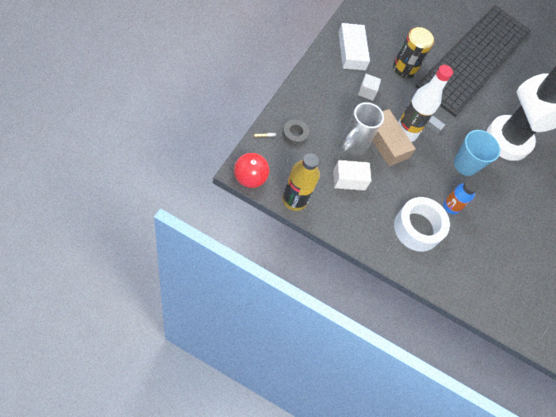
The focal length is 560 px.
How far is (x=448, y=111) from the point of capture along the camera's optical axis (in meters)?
1.401

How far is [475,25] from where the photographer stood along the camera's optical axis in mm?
1546

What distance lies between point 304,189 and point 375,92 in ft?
1.261

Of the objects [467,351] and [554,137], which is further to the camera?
[467,351]

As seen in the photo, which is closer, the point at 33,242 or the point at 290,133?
the point at 290,133

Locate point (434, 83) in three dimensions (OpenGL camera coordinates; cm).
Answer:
(33.5, 26.8, -117.6)

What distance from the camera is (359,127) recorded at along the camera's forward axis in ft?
3.976

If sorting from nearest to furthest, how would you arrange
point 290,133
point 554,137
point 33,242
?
1. point 290,133
2. point 554,137
3. point 33,242

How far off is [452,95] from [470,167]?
0.231m

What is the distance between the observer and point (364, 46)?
1.412 m

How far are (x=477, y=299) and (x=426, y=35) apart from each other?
64.4 cm

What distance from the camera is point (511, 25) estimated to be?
5.139 feet

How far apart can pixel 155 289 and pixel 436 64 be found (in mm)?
1164

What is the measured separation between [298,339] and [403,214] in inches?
13.73

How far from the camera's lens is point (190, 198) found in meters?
2.093

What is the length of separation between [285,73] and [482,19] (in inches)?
40.52

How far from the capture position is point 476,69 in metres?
1.467

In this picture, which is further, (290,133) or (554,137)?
(554,137)

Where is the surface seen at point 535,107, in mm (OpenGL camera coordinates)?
(576, 227, -1220)

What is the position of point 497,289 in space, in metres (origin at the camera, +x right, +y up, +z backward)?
(0.484, -0.180, -1.206)

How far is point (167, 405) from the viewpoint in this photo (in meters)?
1.764

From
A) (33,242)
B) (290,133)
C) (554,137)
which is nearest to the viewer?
(290,133)

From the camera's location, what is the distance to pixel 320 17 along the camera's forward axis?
2610 mm
